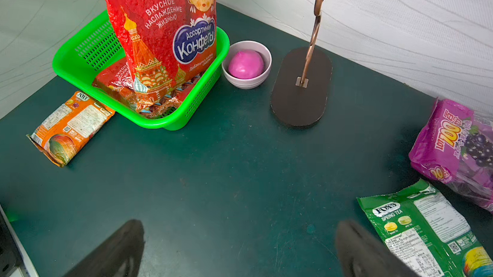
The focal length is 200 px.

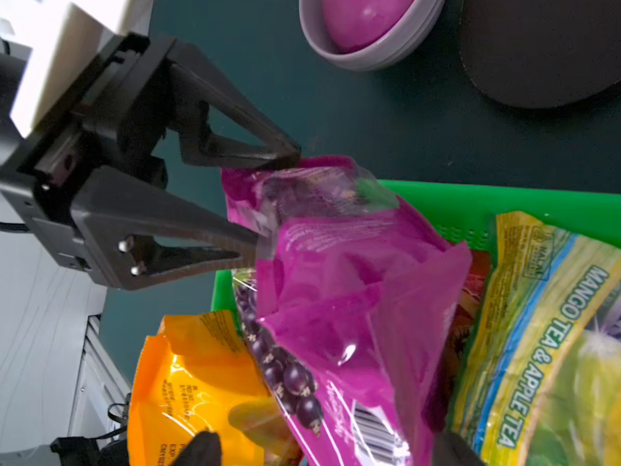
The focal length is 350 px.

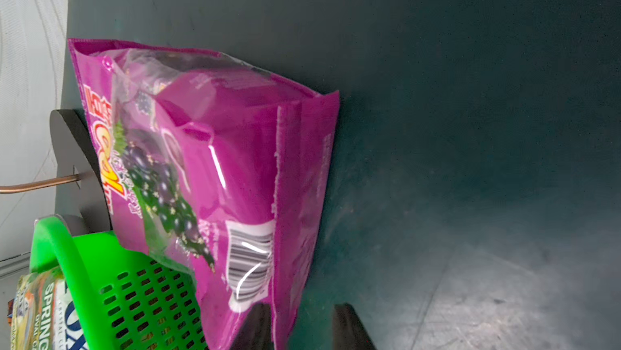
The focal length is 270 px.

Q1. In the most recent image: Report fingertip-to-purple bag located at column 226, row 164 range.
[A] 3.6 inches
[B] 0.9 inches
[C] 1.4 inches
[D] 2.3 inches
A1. [D]

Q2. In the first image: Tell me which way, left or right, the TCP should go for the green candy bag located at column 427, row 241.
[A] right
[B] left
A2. [A]

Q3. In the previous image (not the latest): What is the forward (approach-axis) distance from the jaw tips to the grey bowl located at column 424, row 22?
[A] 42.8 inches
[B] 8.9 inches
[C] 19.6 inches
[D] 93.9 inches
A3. [B]

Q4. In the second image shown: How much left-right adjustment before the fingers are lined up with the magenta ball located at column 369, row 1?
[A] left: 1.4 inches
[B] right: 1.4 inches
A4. [B]

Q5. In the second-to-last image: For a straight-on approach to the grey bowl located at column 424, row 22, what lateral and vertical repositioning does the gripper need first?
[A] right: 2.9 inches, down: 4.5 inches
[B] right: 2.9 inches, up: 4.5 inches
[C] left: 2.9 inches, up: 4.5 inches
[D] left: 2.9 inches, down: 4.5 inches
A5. [B]

